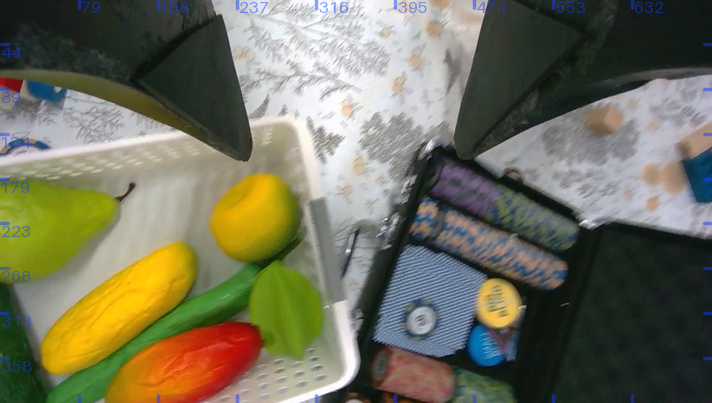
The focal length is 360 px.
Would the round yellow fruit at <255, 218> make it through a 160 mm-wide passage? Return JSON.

{"result": true}

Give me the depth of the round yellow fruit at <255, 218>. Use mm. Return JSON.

{"result_mm": 271}

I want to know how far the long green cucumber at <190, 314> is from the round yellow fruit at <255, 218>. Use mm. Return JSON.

{"result_mm": 102}

